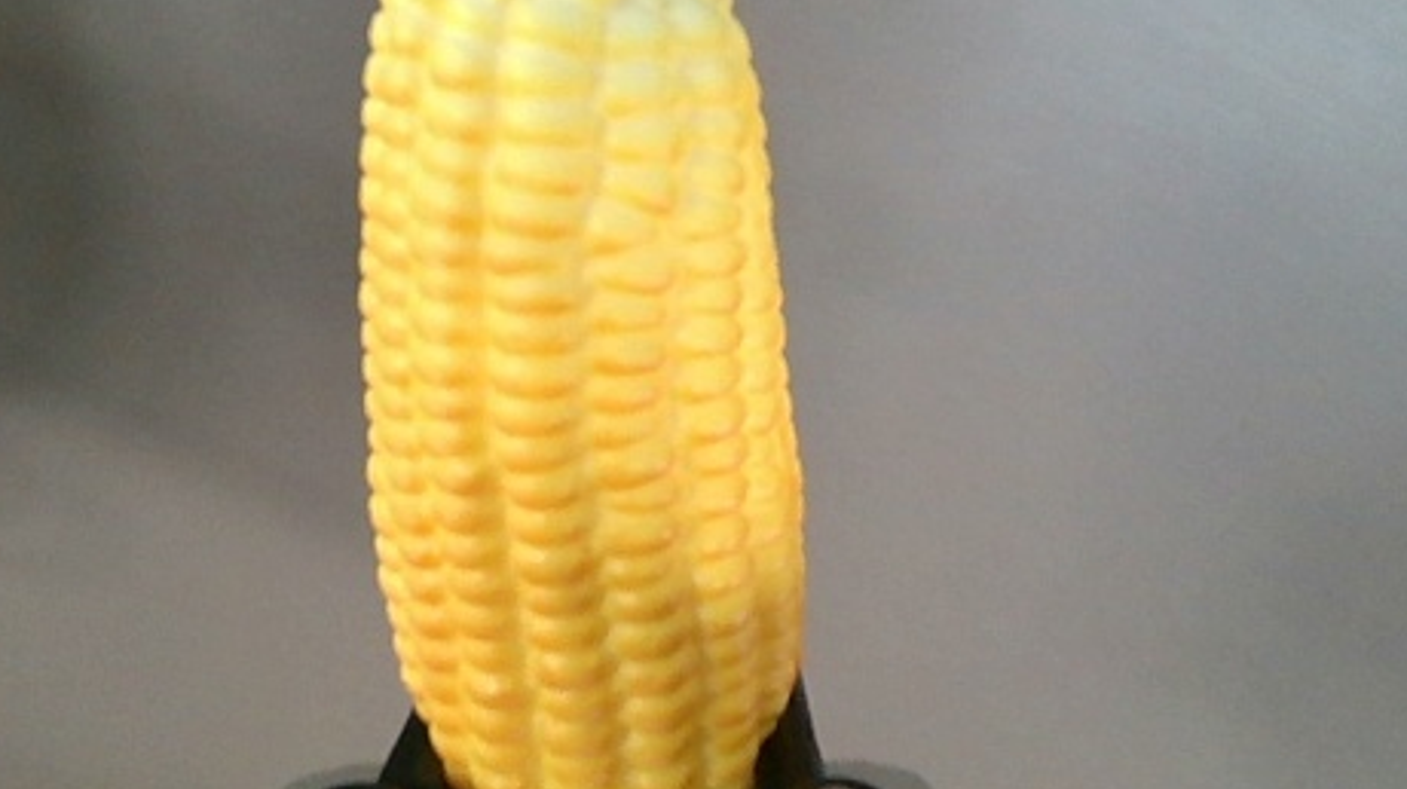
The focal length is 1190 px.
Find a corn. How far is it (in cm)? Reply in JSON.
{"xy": [585, 466], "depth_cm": 10.8}
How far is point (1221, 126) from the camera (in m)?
0.332
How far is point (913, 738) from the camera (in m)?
0.413
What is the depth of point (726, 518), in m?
0.114
